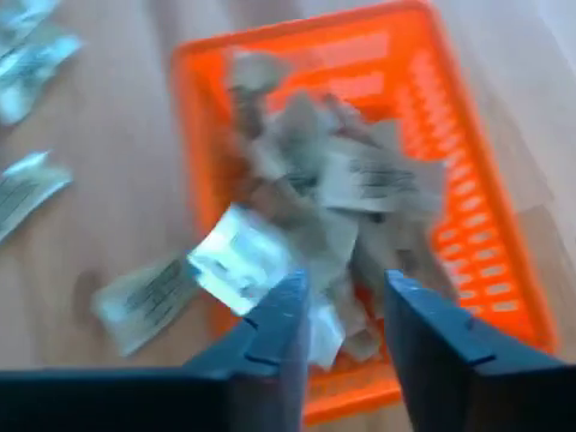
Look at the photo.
Find which of the spot at (180, 97) and the spot at (534, 325) lies farther from the camera. -> spot at (180, 97)
Am I right that the spot at (229, 43) is closer to the camera than the spot at (121, 207), or not? -> Yes.
what depth is the spot at (425, 220) at
Report lengths in cm. Just the number. -> 16.8
Depth to the spot at (171, 319), please. Report lengths in cm. Just the number. -> 19.3
How far does the spot at (505, 268) lie from the point of view of this shot in cm? Just the number. -> 14.1
What's the distance between the spot at (534, 325) and the spot at (180, 97) in cm? Just the number. -> 15.8
